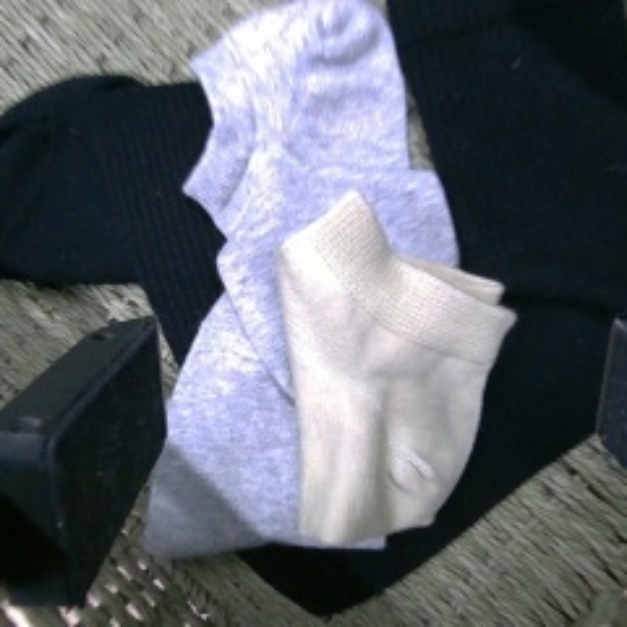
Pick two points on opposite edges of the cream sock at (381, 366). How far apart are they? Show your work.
Real size ~ 5.8 cm
Edges: (293, 374), (494, 357)
Size in the image = sqrt((494 - 293)**2 + (374 - 357)**2) = 202 px
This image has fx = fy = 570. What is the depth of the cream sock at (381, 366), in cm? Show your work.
Depth = focal length * real size / size in the image = 570 * 5.8 / 202 = 16.4 cm
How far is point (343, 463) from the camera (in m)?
0.148
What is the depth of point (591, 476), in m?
0.182
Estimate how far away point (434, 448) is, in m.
0.159
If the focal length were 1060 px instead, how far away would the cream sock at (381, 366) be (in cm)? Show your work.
Depth = focal length * real size / size in the image = 1060 * 5.8 / 202 = 30.4 cm
